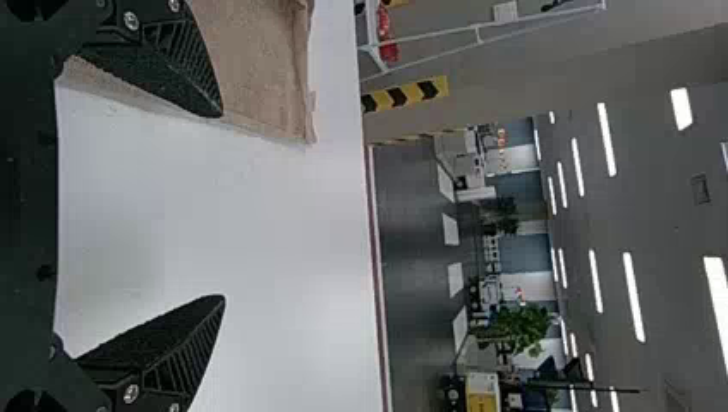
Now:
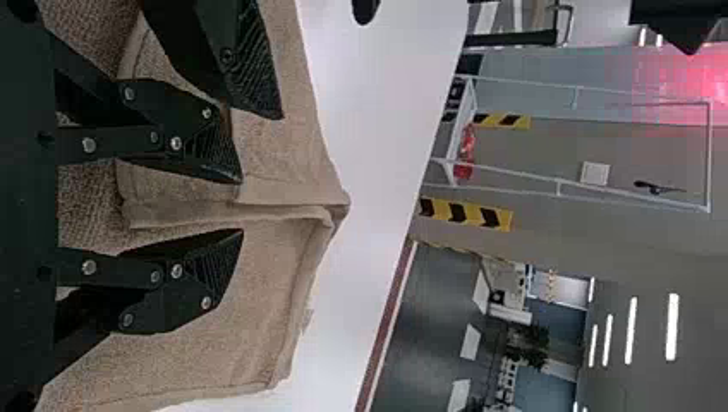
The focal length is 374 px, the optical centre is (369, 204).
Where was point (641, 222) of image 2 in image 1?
[555, 41]
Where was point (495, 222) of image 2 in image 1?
[433, 90]
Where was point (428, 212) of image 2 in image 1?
[371, 106]
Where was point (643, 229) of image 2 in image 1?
[558, 46]
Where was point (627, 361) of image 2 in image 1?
[581, 193]
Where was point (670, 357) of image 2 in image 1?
[612, 173]
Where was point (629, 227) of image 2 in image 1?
[547, 49]
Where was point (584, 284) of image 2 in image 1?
[531, 146]
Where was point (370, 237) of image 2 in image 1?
[329, 39]
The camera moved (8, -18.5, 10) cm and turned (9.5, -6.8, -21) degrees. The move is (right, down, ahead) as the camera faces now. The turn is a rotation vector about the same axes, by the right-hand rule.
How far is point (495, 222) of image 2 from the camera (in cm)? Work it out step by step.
Same point in image 1: (433, 90)
Lens distortion: small
Corrected for the turn = (433, 90) rotated by (-9.5, 6.8, 21) degrees = (502, 189)
Disparity in y = 189 − 222 = -33 px
Pixels from centre = 189 − 204 = -15 px
Depth = (focal length × move down − pixels from centre × move ahead) / disparity = (374 × (-18.5) − (-15) × 10) / (-33) = (-6919 − (-150)) / (-33) = -6769 / (-33) = 205.1 cm
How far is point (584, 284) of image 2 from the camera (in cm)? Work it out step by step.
Same point in image 1: (531, 146)
Lens distortion: small
Corrected for the turn = (531, 146) rotated by (-9.5, 6.8, 21) degrees = (586, 280)
Disparity in y = 280 − 284 = -4 px, too small to triangulate
Depth ≈ 1283.3 cm
